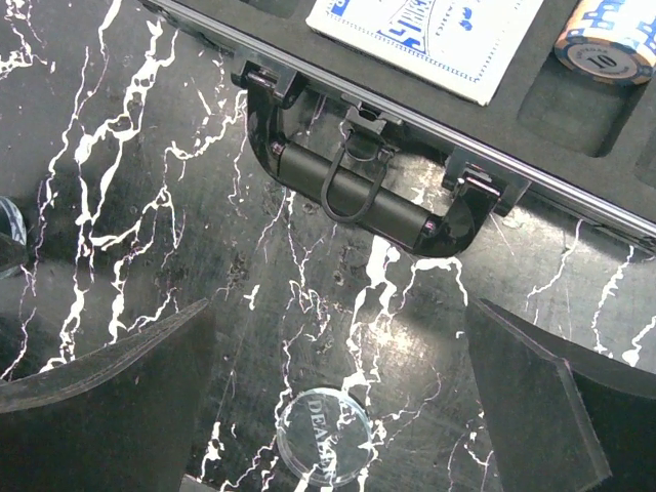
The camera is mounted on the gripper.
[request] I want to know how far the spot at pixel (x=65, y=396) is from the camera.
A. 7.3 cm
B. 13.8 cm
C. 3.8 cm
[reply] A. 7.3 cm
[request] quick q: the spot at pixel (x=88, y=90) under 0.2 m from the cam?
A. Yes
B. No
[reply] B. No
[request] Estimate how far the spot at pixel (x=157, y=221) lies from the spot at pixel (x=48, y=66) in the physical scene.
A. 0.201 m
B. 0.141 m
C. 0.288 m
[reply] B. 0.141 m
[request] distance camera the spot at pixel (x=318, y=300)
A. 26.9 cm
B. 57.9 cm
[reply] A. 26.9 cm
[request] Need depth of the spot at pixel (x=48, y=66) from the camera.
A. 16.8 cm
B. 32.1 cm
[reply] B. 32.1 cm
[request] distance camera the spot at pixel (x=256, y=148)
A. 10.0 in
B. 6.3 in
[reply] A. 10.0 in
